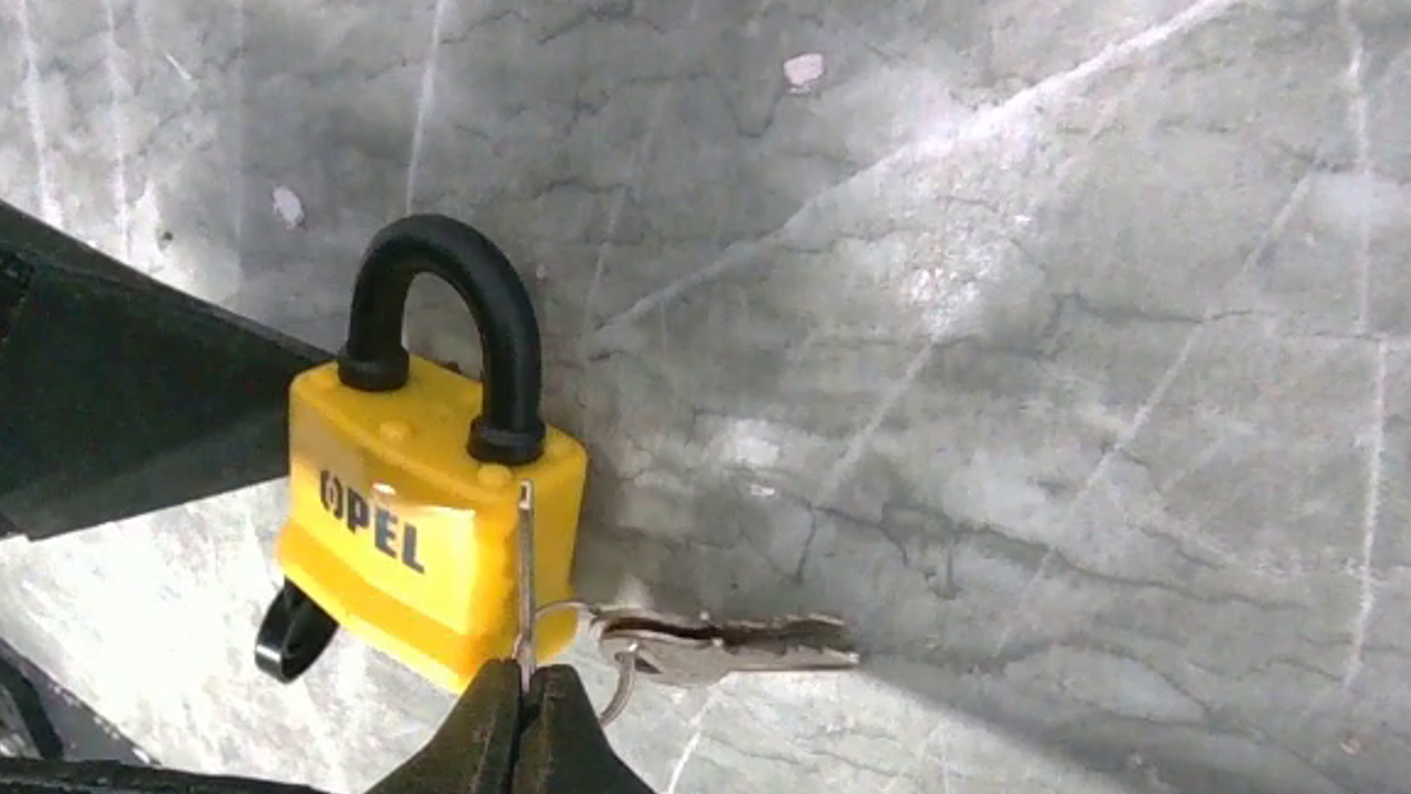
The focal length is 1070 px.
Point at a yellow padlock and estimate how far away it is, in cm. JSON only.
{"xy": [422, 444], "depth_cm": 14.9}
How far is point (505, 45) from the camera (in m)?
0.132
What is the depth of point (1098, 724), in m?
0.124
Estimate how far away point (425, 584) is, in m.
0.152
